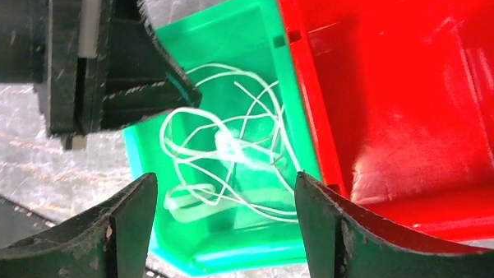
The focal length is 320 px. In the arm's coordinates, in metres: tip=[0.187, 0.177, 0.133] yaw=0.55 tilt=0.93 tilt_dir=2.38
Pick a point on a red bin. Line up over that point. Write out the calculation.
Red bin: at (395, 67)
Going straight down, the gripper lands at: (272, 165)
Offset right in the image: about 0.092 m
Offset up in the image: about 0.071 m
Image right, in the arm's axes = (cos(yaw), sin(yaw)) = (cos(0.55), sin(0.55)) = (0.853, 0.523)
Image up, in the arm's axes = (-sin(yaw), cos(yaw)) = (-0.523, 0.853)
Move = offset right * image right + offset up * image up = 0.092 * (0.853, 0.523) + 0.071 * (-0.523, 0.853) = (0.041, 0.109) m
Target = tip + move = (0.187, 0.177) + (0.041, 0.109) = (0.228, 0.286) m
Length of the move = sqrt(0.041^2 + 0.109^2) = 0.116 m
Lined up already (within 0.02 m)? 0.116 >= 0.02, so no
